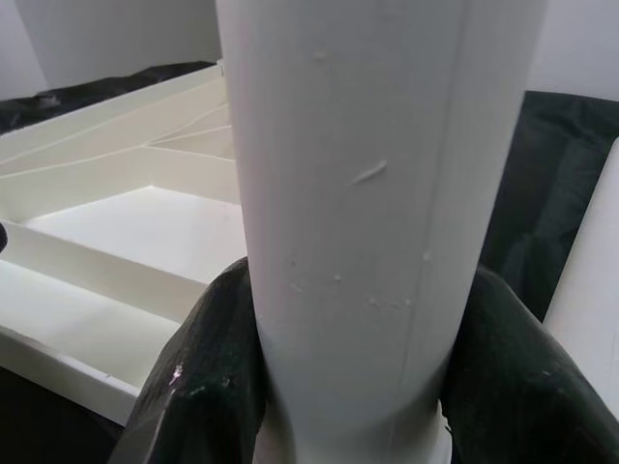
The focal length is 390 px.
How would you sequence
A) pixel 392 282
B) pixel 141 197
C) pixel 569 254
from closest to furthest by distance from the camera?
pixel 392 282 → pixel 569 254 → pixel 141 197

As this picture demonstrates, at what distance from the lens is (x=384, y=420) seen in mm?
65

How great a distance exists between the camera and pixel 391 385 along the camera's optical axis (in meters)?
0.062

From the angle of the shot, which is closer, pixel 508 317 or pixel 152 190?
pixel 508 317

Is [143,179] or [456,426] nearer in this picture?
[456,426]

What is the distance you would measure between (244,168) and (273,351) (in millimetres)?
30

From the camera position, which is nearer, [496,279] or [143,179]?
[496,279]

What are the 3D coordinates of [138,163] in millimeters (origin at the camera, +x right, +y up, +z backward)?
(-131, 49, -301)

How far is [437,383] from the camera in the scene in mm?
67

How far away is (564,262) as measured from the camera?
215 millimetres

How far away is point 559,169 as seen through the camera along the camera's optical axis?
311 millimetres

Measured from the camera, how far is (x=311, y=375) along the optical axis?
0.062 meters

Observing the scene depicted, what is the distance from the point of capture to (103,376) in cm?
12.6

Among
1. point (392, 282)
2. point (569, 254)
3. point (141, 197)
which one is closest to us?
point (392, 282)

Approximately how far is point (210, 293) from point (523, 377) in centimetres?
5.0

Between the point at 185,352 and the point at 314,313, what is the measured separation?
20 millimetres

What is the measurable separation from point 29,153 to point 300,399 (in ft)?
1.034

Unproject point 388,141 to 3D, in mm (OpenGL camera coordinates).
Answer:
(10, 11, -50)

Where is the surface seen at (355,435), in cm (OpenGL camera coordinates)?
(0.8, -3.6, -6.6)

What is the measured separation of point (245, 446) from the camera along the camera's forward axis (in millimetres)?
58

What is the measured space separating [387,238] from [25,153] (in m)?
0.327

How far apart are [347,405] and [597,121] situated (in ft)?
1.465

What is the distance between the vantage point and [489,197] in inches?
2.19
